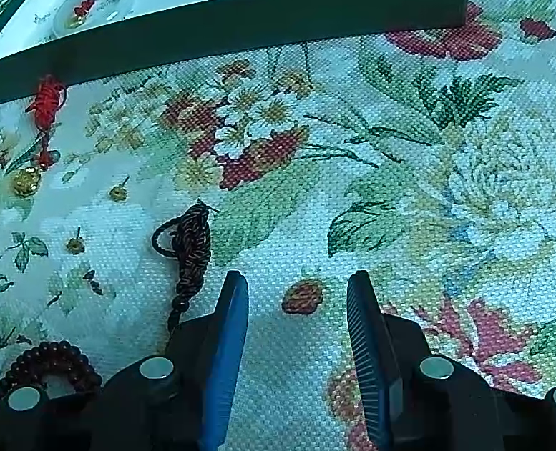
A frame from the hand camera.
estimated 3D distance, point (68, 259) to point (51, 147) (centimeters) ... 8.0
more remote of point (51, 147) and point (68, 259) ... point (51, 147)
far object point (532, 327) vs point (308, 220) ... point (308, 220)
